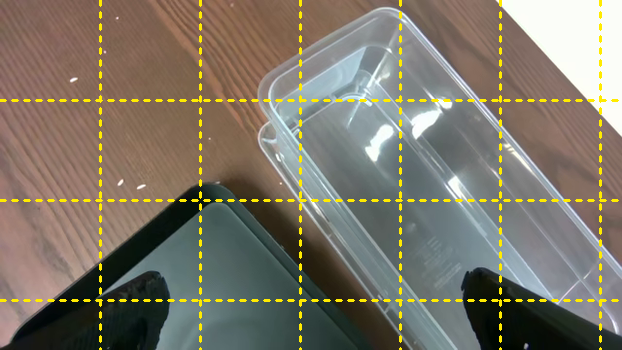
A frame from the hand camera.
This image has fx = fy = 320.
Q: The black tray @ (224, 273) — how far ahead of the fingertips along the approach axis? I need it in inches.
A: 5.4 inches
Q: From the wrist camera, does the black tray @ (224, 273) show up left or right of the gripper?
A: left
